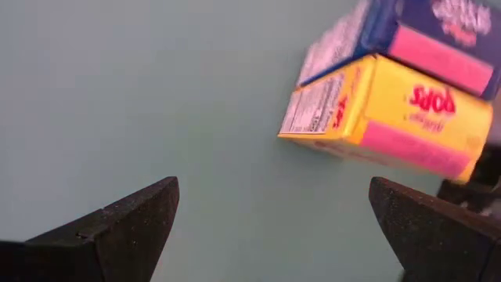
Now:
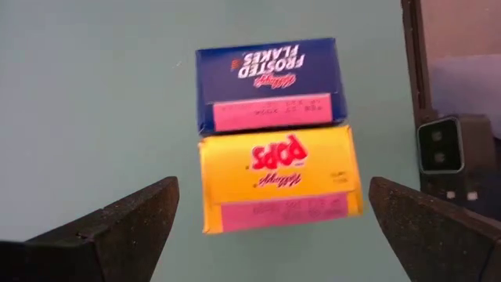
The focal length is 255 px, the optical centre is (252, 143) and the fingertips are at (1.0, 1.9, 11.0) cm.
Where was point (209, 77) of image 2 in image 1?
out of view
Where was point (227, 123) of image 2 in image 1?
[402, 50]
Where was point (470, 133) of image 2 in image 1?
out of view
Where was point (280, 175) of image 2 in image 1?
[428, 118]
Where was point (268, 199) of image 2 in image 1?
[409, 134]
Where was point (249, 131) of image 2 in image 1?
[411, 69]
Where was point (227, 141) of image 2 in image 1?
[395, 67]
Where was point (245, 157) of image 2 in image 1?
[406, 89]
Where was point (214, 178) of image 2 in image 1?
[374, 95]
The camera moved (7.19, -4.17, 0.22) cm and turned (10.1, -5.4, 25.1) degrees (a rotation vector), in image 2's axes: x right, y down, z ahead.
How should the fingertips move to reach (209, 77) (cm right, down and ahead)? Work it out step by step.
Same point in image 1: out of view, so can't triangulate
Depth ≈ 12.0 cm
Right of the camera = (x - centre x) * depth / focal length = (209 - 252) * 12.0 / 255 = -2.0 cm
Down from the camera = (y - centre y) * depth / focal length = (77 - 143) * 12.0 / 255 = -3.1 cm
Offset = (right, down, depth) - fingertips = (-2.0, -3.1, 12.0) - (1.0, 1.9, 11.0) = (-3.0, -5.0, 1.0) cm
Between the fingers? no
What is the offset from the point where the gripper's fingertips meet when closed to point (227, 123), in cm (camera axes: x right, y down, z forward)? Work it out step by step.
Same point in image 1: (402, 50)
Lens distortion: small
With the camera's turn undone = (402, 50) rotated by (-10.1, 5.4, -25.1) degrees = (379, 36)
Parallax in x = 379 - 227 = 152 px
Pixels from centre = 379 - 252 = 127 px
Depth = (focal length * move right - pixels from centre * move ahead) / parallax = (255 * 7.19 - 127 * 0.22) / 152 = (1833.45 - 27.94) / 152 = 1805.51 / 152 = 11.9 cm
Right of the camera = (x - centre x) * depth / focal length = (227 - 252) * 11.9 / 255 = -1.2 cm
Down from the camera = (y - centre y) * depth / focal length = (123 - 143) * 11.9 / 255 = -0.9 cm
Offset = (right, down, depth) - fingertips = (-1.2, -0.9, 11.9) - (1.0, 1.9, 11.0) = (-2.2, -2.8, 0.9) cm
Between the fingers? no
